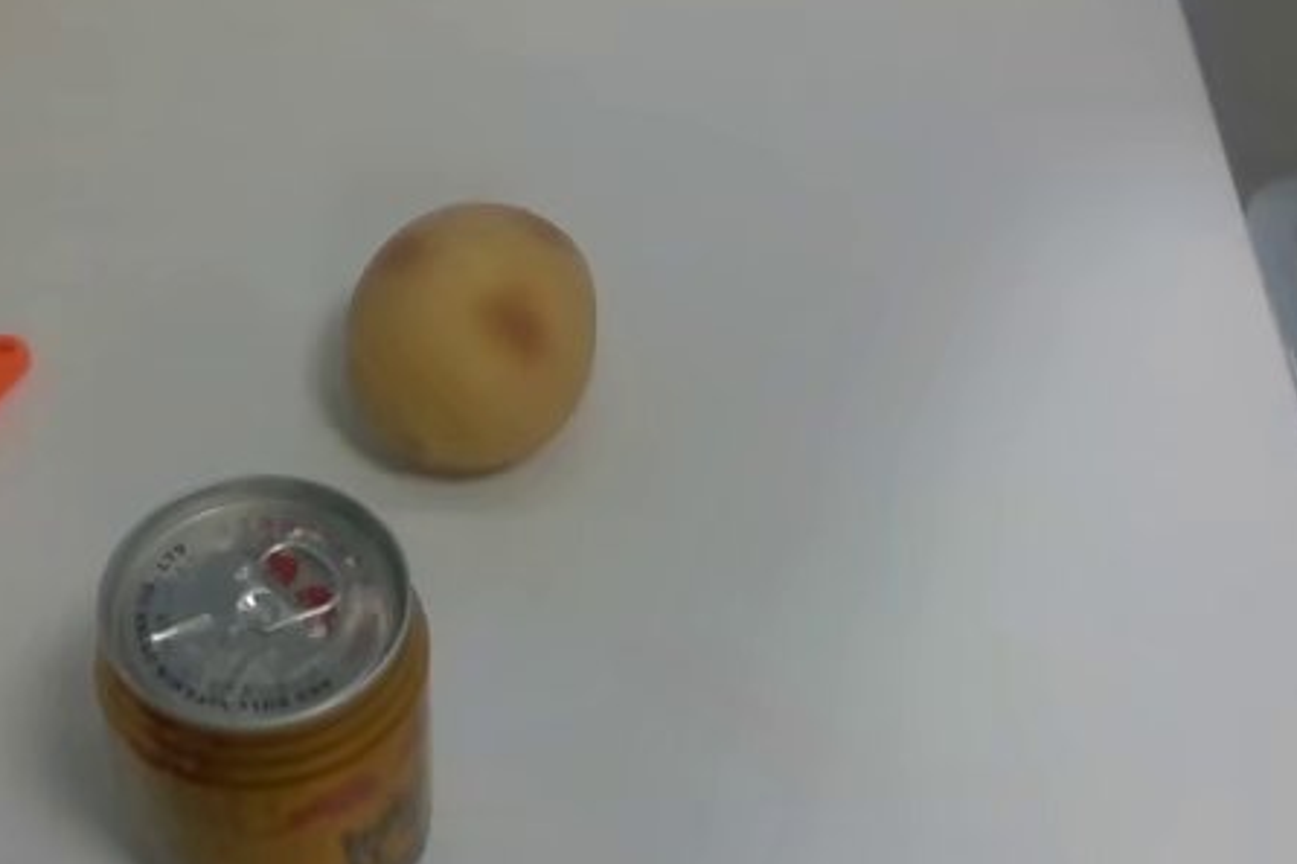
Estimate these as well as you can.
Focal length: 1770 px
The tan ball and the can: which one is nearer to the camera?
can

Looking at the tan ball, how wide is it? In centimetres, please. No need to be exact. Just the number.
7

